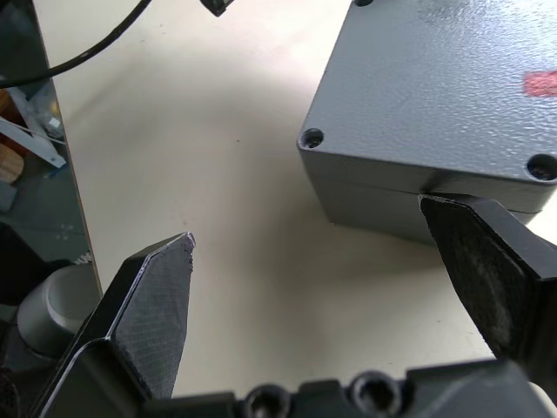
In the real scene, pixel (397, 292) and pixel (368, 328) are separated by 1.8 centimeters, point to point.
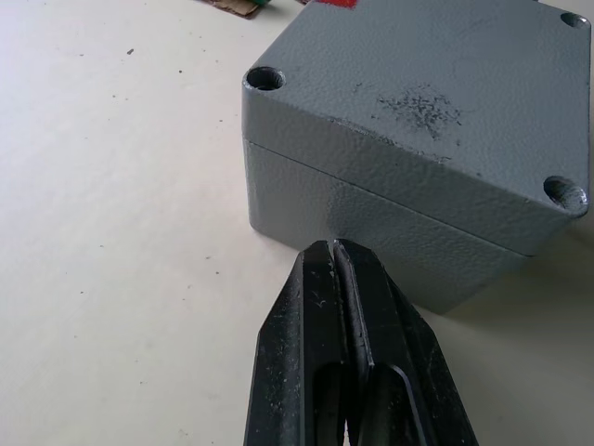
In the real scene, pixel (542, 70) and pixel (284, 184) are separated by 6.7 centimeters, point to point.
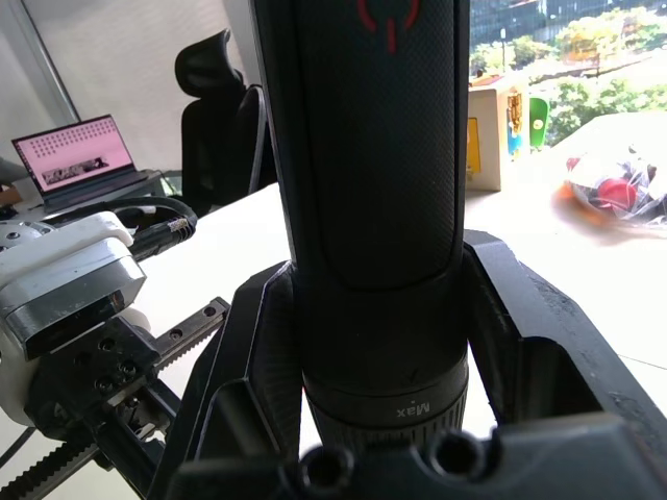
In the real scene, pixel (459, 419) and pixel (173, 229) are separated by 13.9 centimeters, point to point.
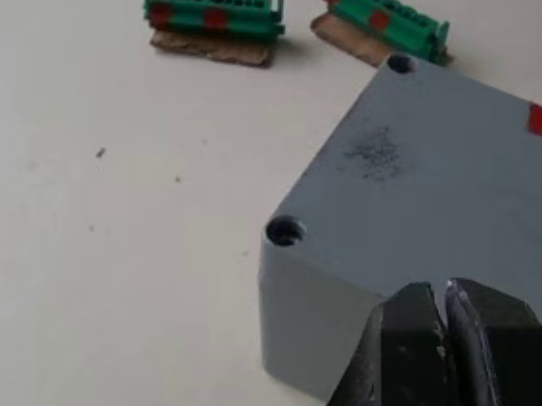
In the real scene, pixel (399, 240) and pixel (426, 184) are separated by 1.7 centimeters, point to point.
